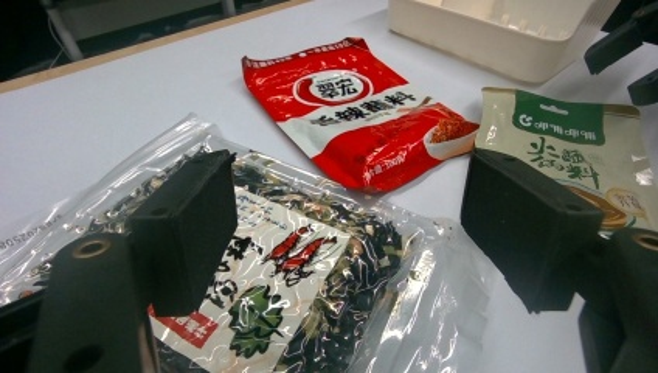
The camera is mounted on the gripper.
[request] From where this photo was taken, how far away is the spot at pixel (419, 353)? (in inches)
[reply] Around 6.5 in.
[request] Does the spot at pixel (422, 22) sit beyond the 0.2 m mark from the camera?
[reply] Yes.
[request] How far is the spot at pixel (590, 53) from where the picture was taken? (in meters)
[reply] Around 0.287 m.
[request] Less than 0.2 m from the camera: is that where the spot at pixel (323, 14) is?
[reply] No.
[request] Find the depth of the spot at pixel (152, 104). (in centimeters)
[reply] Around 32.4 cm.
